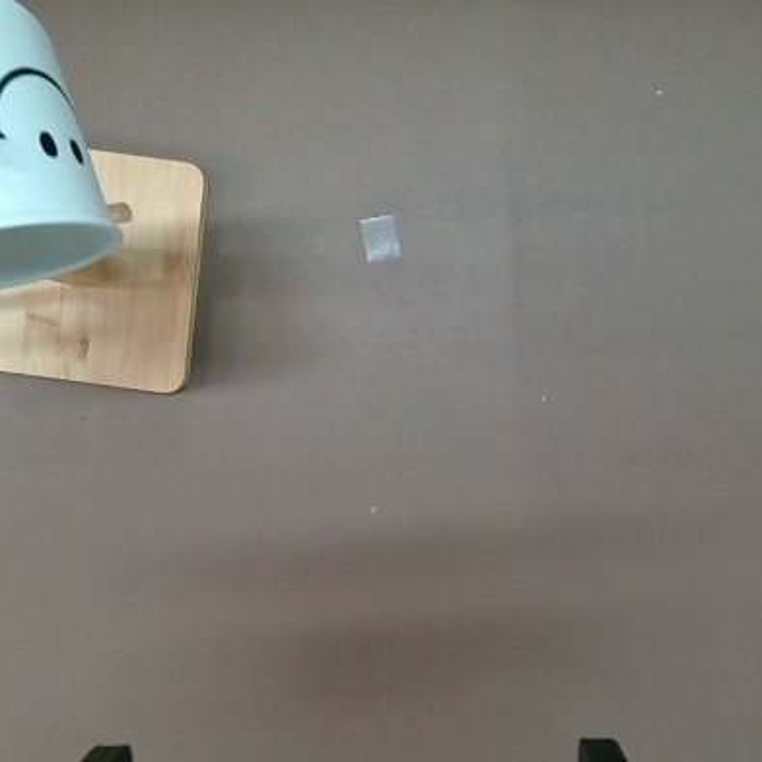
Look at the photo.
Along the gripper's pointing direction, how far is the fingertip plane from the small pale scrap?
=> 38.1 cm
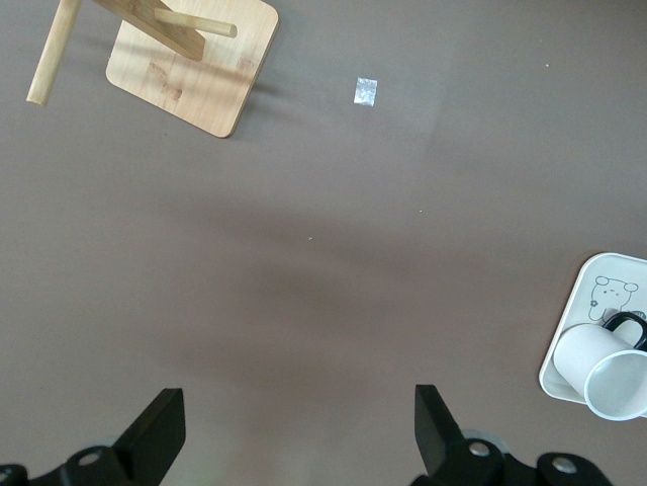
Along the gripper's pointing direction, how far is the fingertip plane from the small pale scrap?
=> 32.1 cm
